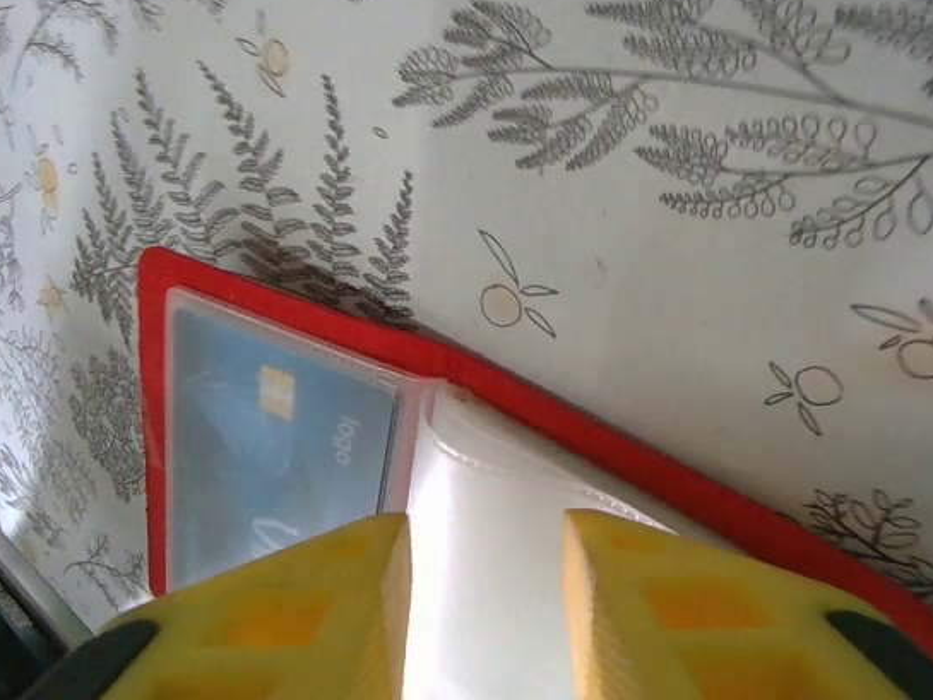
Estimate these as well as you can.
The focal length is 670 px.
does the tool need to go right to center on the blue credit card at (278, 430)
(yes/no)
Answer: no
How far away along the pointing direction is the blue credit card at (278, 430) from the gripper fingertips? A rough figure will do.
Answer: ~0.05 meters
